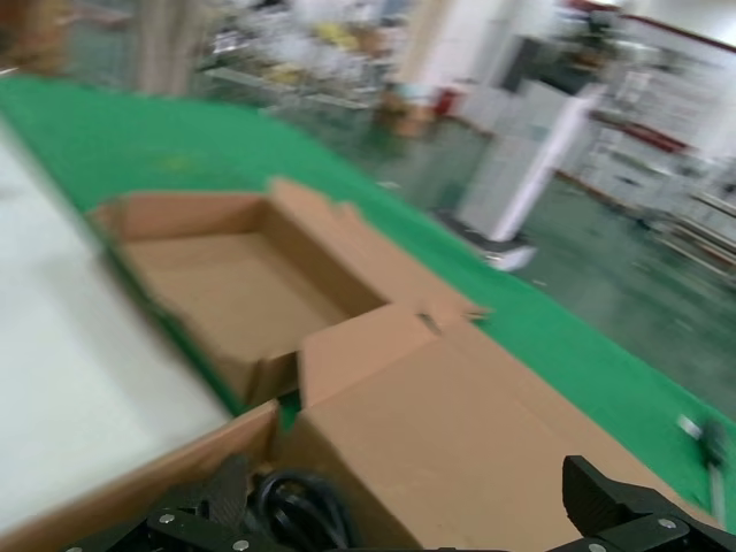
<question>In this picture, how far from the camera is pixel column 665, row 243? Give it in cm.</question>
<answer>Roughly 543.4 centimetres from the viewpoint.</answer>
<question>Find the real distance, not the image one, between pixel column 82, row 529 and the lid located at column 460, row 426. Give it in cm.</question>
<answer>Around 24.9 centimetres.</answer>
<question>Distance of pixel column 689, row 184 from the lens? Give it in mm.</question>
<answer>5196 millimetres.</answer>
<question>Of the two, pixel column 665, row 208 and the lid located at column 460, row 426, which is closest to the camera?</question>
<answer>The lid located at column 460, row 426.</answer>
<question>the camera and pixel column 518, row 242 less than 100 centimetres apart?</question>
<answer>no</answer>
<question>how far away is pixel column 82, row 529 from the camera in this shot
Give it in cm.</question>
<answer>The camera is 20.5 centimetres from pixel column 82, row 529.</answer>
